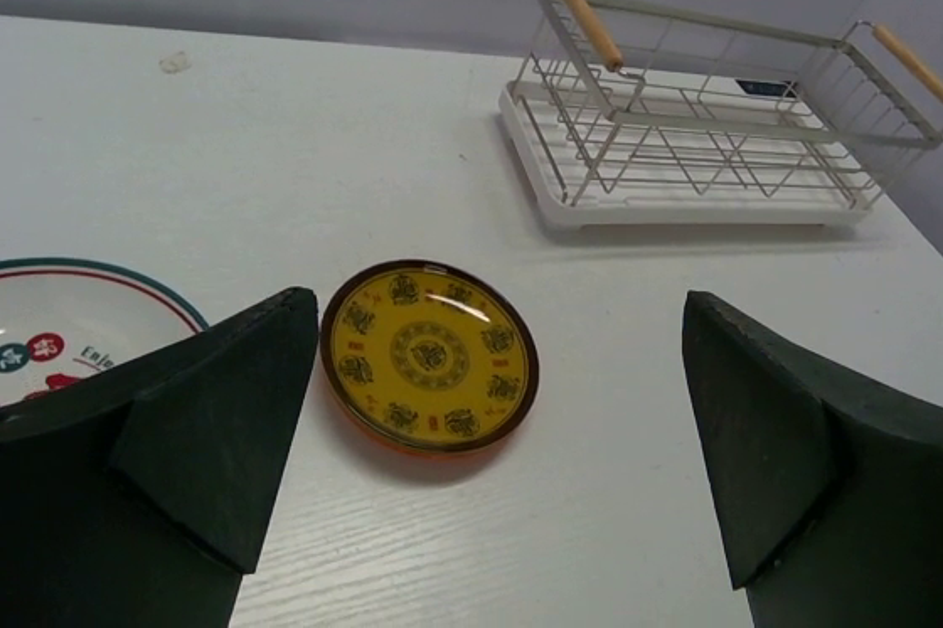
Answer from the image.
> Is the yellow plate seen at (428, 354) leftward or rightward of the gripper? Answer in a sentence.
Compared with the jaws, the yellow plate is off to the left.
> Moving forward 20 cm along where it's aimed, does the hand stay short of the yellow plate? Return a boolean.
false
